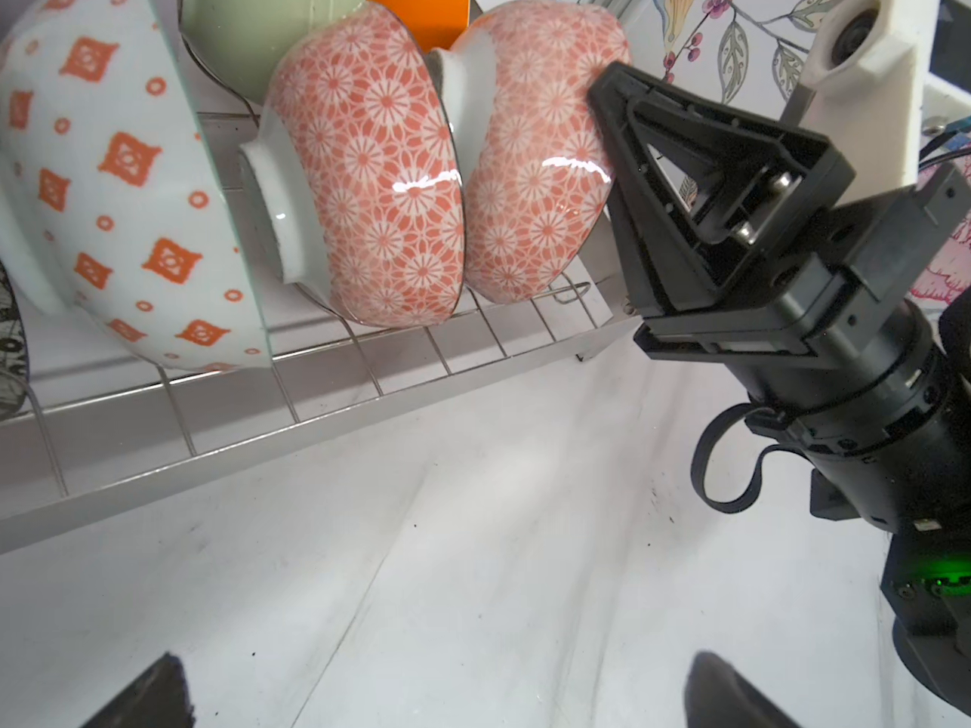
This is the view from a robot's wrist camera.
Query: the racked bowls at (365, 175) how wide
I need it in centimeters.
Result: Roughly 7cm.
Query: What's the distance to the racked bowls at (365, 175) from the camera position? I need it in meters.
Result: Roughly 0.16m.
